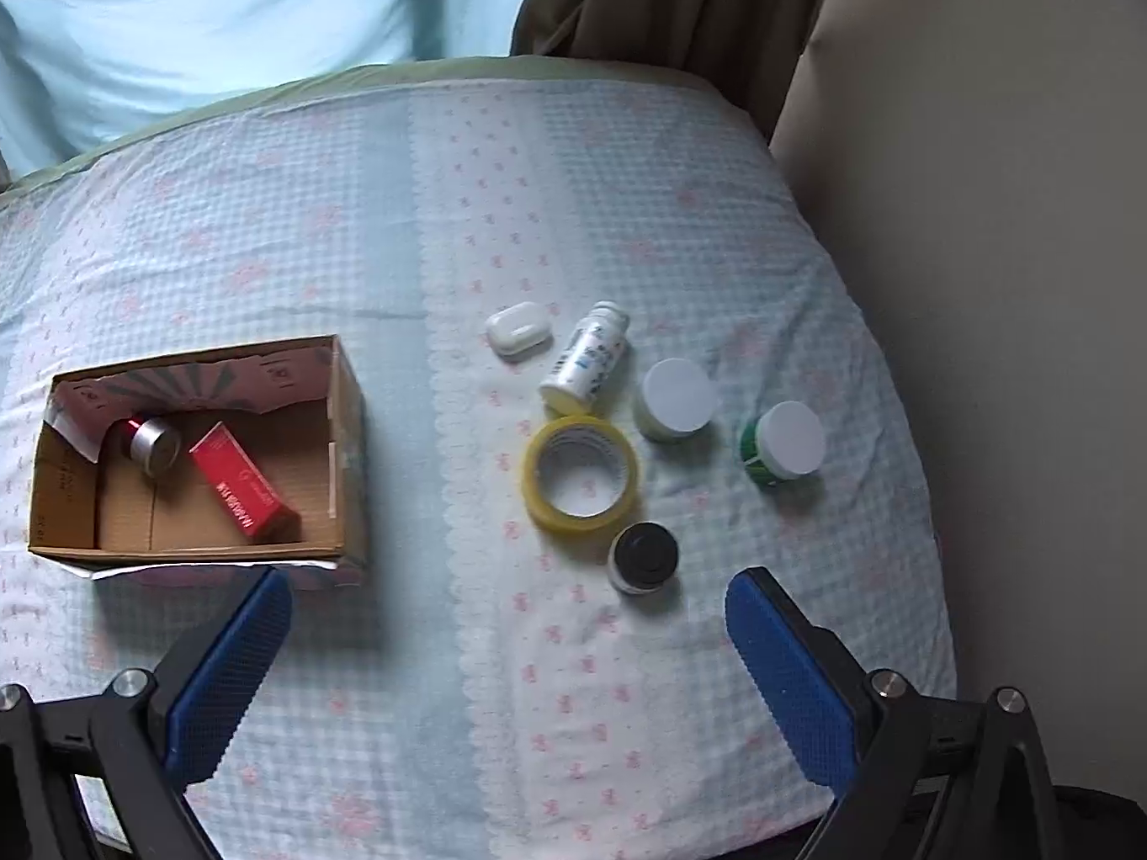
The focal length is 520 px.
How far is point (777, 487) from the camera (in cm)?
42.0
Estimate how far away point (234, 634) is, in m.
0.082
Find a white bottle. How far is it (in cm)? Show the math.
Location: (585, 360)
Endpoints: (566, 349), (610, 376)
Apparent size = √((610 − 566)² + (376 − 349)²) = 52 px
True size ≈ 4.3 cm
Distance from the camera = focal length × true size ÷ apparent size = 520 × 4.3 ÷ 52 = 43.0 cm
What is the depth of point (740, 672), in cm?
35.8
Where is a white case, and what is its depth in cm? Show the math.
Location: (519, 328)
Endpoints: (489, 345), (549, 315)
Apparent size = √((549 − 489)² + (345 − 315)²) = 67 px
True size ≈ 6.2 cm
Distance from the camera = focal length × true size ÷ apparent size = 520 × 6.2 ÷ 67 = 48.1 cm
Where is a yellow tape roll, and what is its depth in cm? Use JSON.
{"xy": [581, 474], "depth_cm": 42.8}
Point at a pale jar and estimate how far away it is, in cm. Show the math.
Location: (677, 400)
Endpoints: (673, 358), (673, 442)
Apparent size = 442 − 358 = 84 px
True size ≈ 7.1 cm
Distance from the camera = focal length × true size ÷ apparent size = 520 × 7.1 ÷ 84 = 44.0 cm
